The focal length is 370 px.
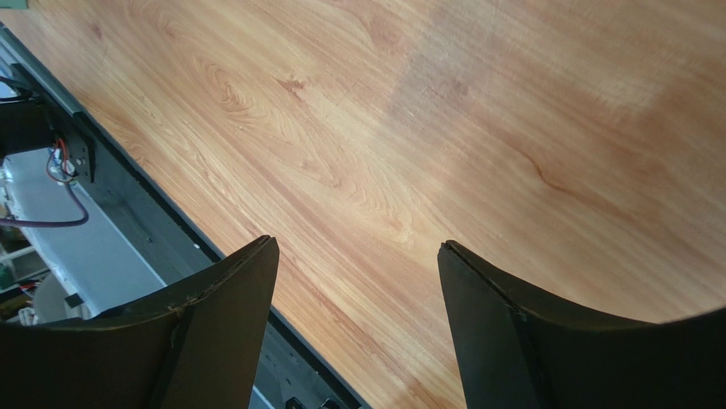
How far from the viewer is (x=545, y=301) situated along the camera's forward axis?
82 mm

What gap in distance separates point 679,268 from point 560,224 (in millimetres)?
47

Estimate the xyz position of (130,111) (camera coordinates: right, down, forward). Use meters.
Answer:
(-0.238, -0.095, 0.377)

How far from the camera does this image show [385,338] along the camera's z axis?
0.27m

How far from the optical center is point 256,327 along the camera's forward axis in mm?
122

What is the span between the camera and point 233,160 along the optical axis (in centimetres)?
30.3

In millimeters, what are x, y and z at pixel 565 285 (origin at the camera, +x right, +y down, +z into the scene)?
(103, 41, 181)

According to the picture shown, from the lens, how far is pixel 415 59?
0.18 metres

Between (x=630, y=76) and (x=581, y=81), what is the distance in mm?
16

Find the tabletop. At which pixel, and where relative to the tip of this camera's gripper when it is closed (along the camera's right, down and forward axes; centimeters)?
(477, 128), offset (5.9, -5.4, 2.9)

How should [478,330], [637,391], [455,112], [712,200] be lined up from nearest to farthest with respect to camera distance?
1. [637,391]
2. [478,330]
3. [712,200]
4. [455,112]

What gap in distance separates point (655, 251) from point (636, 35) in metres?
0.09

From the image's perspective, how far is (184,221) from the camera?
405mm

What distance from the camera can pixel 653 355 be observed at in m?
0.04

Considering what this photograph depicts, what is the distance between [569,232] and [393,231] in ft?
0.32

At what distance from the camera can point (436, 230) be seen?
21.3 cm

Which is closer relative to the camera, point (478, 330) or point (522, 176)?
point (478, 330)

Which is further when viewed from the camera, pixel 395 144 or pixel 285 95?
pixel 285 95
